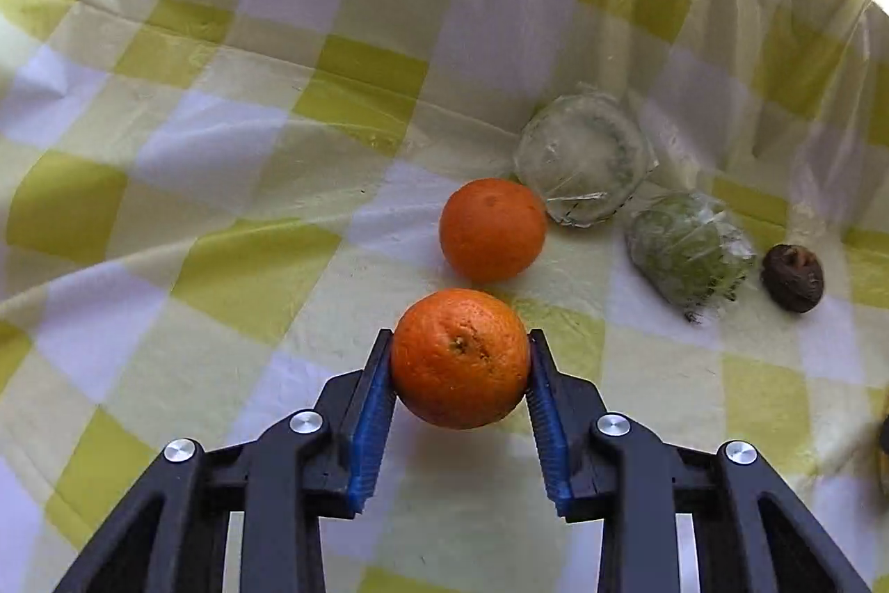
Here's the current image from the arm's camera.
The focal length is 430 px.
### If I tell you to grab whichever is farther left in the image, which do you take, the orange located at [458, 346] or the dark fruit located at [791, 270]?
The orange

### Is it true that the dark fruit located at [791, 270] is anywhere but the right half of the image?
No

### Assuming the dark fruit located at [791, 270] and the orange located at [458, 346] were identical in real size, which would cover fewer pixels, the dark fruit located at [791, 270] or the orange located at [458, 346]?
The dark fruit

